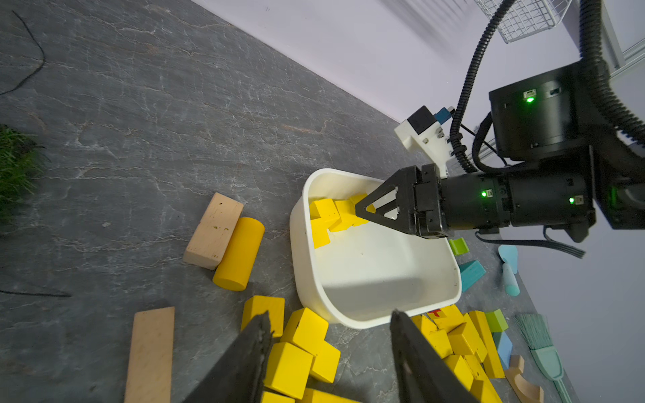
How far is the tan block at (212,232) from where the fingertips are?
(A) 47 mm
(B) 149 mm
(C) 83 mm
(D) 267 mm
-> (B) 149 mm
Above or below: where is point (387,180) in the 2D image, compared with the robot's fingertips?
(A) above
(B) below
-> (A) above
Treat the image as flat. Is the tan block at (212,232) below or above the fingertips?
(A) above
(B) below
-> (A) above
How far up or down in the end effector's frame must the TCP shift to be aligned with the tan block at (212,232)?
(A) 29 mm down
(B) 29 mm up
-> (A) 29 mm down
